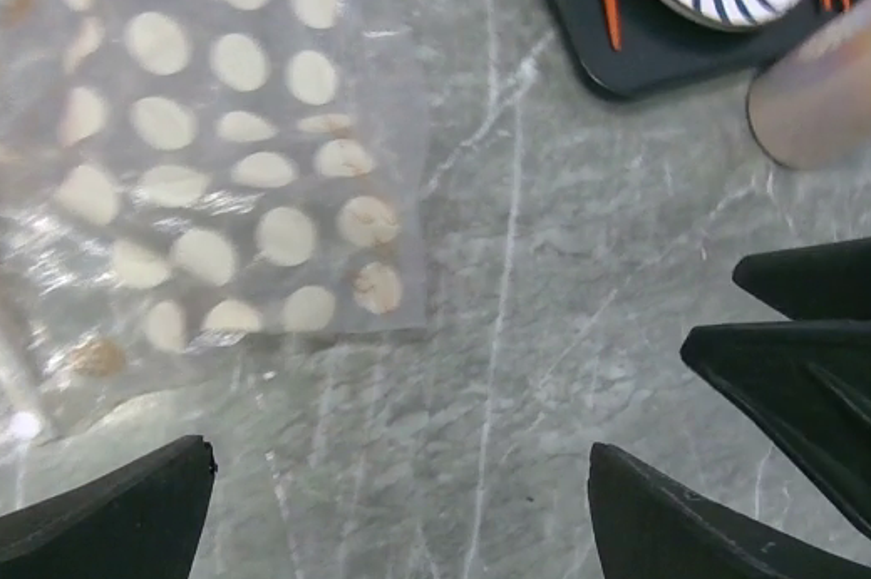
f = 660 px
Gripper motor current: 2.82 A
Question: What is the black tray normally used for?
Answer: A tray is normally used for holding or carrying items.

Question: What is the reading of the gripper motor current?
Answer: The gripper motor current is 2.82 A.

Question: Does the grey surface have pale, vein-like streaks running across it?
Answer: Yes, the grey surface has pale, vein-like streaks running across it.

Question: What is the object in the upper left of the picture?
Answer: It is a translucent plastic bag or sheet with a pattern of pale dots.

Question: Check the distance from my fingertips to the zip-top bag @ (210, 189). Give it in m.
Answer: 0.225 m

